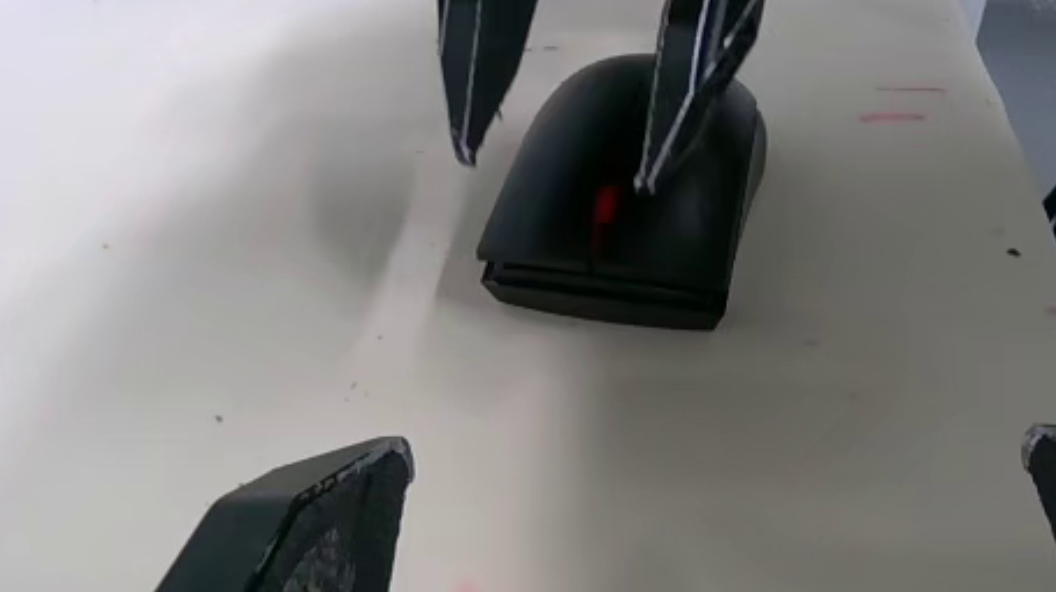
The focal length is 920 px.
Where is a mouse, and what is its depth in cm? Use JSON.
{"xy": [579, 244], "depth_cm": 20.0}
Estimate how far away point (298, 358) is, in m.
0.208
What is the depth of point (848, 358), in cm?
20.7
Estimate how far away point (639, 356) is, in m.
0.208
